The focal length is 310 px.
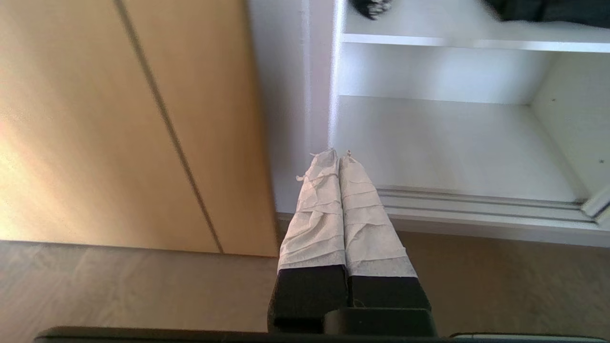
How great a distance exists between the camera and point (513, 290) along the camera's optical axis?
77.7 cm

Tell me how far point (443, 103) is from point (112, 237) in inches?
47.30

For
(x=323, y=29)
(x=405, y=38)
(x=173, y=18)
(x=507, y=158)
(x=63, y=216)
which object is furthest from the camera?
(x=507, y=158)

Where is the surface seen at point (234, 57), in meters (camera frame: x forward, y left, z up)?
(0.425, 0.097, 0.163)

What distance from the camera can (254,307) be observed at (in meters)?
0.763

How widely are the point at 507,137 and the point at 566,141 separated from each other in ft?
0.521

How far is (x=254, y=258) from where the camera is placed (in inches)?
33.39

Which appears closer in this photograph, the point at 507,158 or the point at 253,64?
the point at 253,64

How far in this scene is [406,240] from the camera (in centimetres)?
88.0

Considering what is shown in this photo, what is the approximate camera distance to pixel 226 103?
0.481m

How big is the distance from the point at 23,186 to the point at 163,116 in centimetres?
45.6

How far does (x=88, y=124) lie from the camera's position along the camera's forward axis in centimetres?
53.5

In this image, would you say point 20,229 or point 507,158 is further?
point 507,158

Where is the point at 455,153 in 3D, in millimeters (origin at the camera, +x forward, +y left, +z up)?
(1012, -494, 73)

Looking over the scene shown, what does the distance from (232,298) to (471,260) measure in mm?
644

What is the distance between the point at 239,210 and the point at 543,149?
3.277 ft

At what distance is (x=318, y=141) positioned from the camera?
2.260 feet

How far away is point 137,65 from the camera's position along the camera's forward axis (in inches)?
17.51

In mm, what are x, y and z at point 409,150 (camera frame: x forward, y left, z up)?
(1025, -346, 83)

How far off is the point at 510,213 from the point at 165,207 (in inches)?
35.63

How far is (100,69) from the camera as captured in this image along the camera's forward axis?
455mm

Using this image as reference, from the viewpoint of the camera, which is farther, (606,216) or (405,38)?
(606,216)

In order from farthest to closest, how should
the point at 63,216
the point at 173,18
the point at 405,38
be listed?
the point at 63,216 > the point at 405,38 > the point at 173,18
